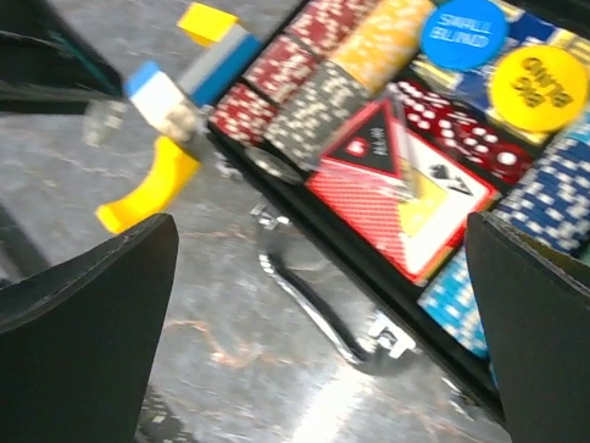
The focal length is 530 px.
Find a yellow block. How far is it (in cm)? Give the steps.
Location: (174, 166)
Opposite edges: (111, 232), (181, 150)
Size in the image = √((181 − 111)² + (232 − 150)²) = 108 px
Real size ≈ 7.7 cm
Depth = focal length × real size / size in the image = 530 × 7.7 / 108 = 37.8 cm
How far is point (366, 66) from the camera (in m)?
0.32
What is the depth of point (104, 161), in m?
0.43
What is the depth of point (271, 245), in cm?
34.5
